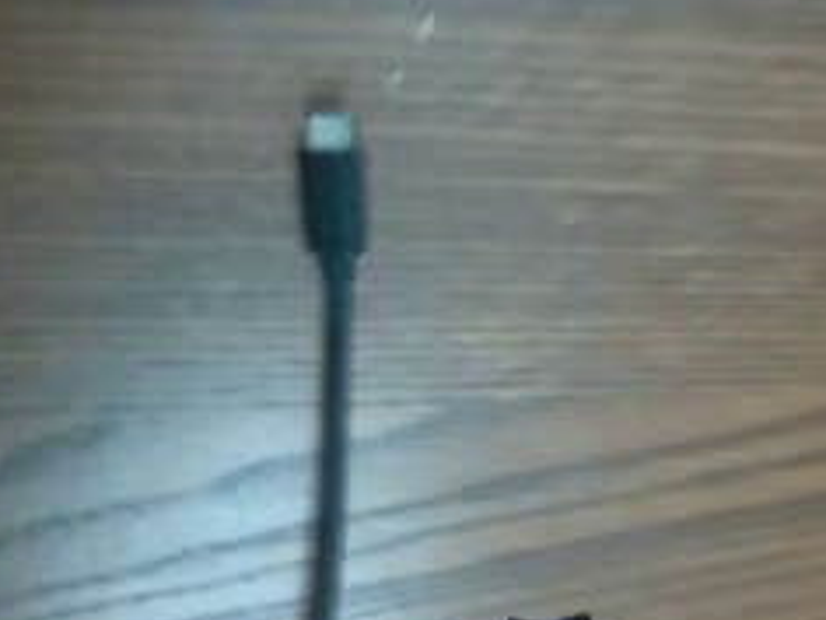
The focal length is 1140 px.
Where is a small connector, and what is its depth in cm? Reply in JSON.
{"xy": [334, 194], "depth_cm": 21.3}
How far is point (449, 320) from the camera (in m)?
0.235
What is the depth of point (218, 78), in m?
0.205
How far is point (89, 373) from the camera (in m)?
0.223
